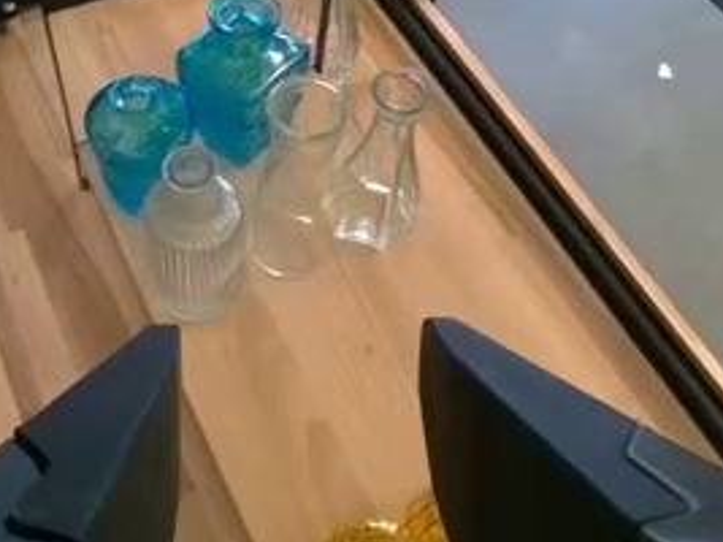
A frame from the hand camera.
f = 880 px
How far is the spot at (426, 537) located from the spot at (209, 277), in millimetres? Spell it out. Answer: One hundred ninety millimetres.
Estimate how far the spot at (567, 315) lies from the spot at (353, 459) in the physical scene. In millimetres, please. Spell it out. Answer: Two hundred eight millimetres.
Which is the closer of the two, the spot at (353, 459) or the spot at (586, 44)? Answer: The spot at (353, 459).
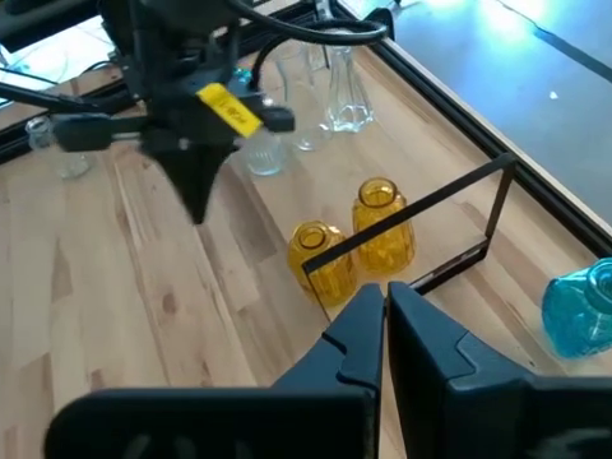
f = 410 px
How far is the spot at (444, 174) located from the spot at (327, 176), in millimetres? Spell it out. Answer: One hundred sixty-four millimetres.
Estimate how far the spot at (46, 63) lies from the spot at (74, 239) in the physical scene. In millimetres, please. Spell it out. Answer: Six hundred twenty-nine millimetres.
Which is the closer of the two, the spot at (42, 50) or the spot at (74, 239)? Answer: The spot at (74, 239).
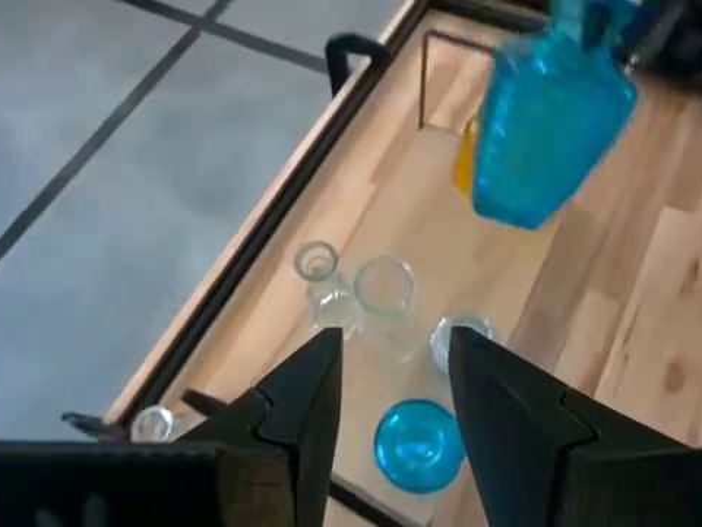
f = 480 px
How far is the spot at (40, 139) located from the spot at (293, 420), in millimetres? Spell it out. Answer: Two thousand two hundred ninety-nine millimetres.
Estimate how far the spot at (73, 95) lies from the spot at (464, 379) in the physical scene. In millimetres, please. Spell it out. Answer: Two thousand three hundred seventy-six millimetres.
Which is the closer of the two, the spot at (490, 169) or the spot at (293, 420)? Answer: The spot at (293, 420).
